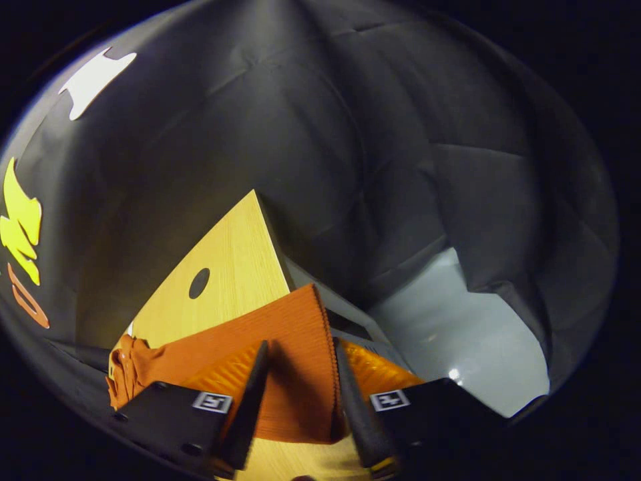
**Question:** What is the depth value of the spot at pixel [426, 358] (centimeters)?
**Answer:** around 55 centimeters

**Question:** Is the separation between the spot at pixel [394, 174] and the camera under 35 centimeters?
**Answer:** nope

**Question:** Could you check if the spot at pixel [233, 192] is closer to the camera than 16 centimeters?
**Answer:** nope

